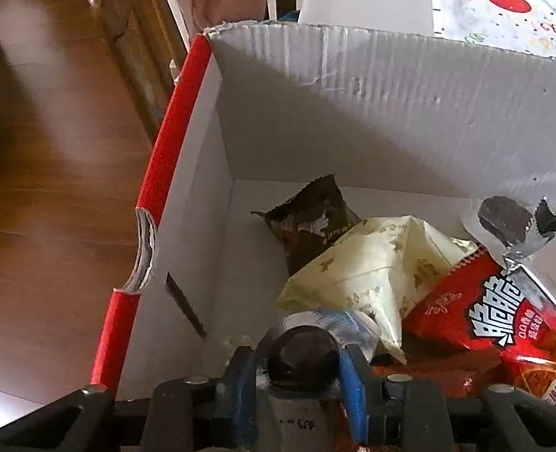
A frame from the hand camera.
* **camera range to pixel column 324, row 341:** 14.9 cm
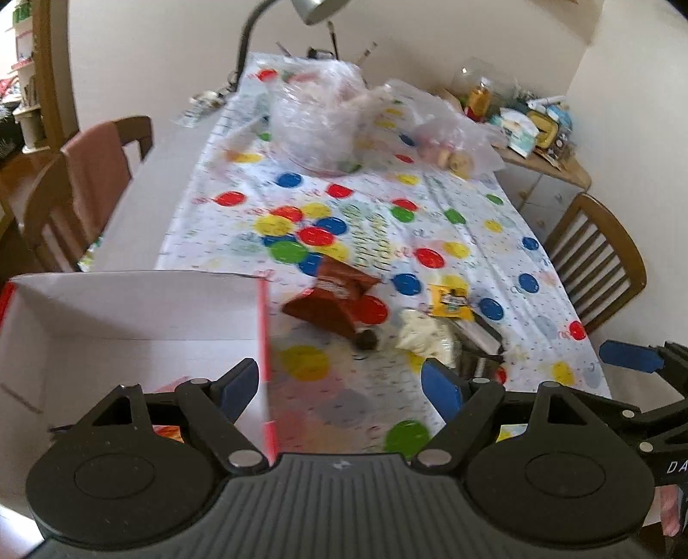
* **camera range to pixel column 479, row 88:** 76.9 cm
